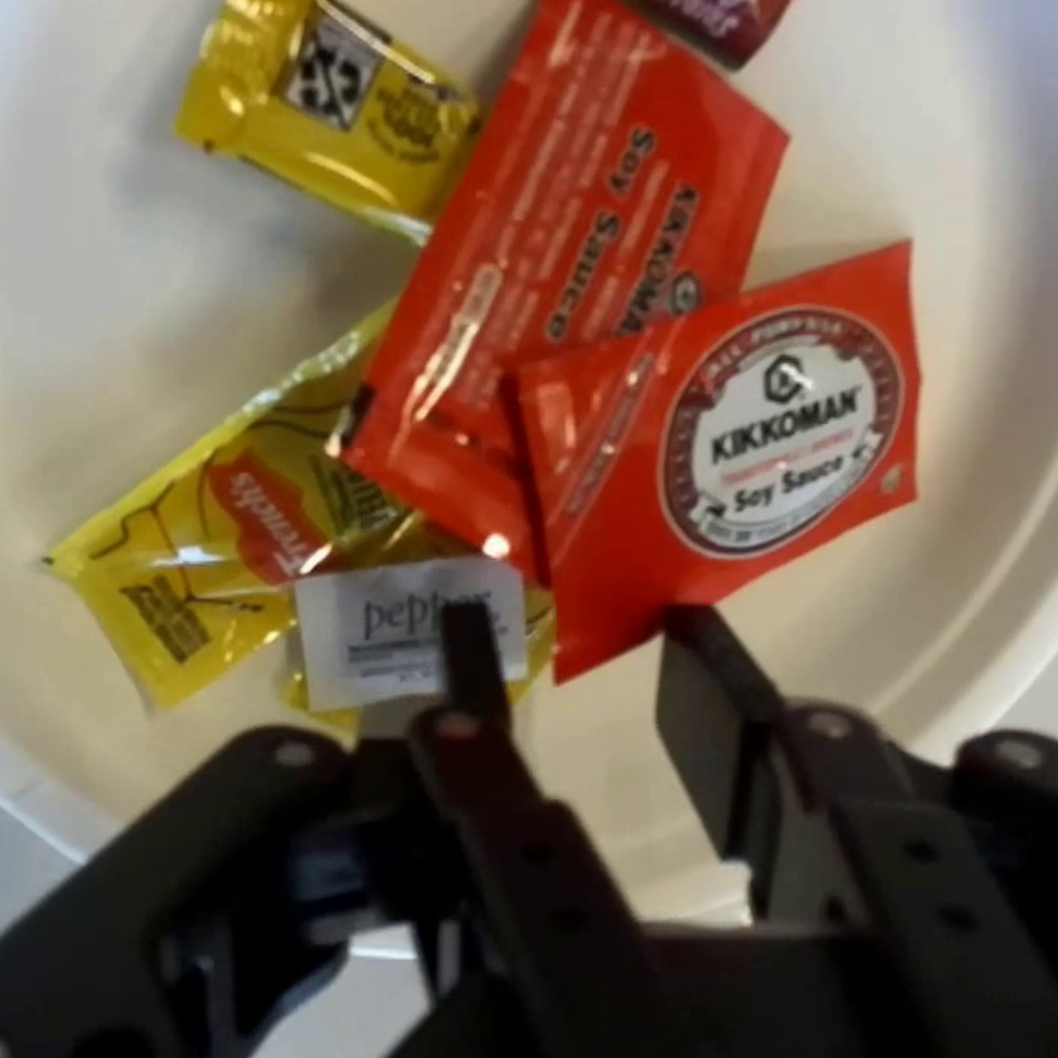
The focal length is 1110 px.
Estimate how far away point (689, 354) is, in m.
0.16
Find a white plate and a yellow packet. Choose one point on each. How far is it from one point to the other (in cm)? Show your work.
White plate: pixel (17, 285), depth ≈ 16.1 cm
Yellow packet: pixel (252, 512), depth ≈ 16.9 cm
Gap in the image plane ≈ 4.6 cm
Depth gap = 16.9 - 16.1 = 0.8 cm
Straight-line distance = √(gap in the image plane² + depth gap²) = √(4.6² + 0.8²) = 4.7 cm
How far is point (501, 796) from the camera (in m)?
0.11
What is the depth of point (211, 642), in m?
0.18
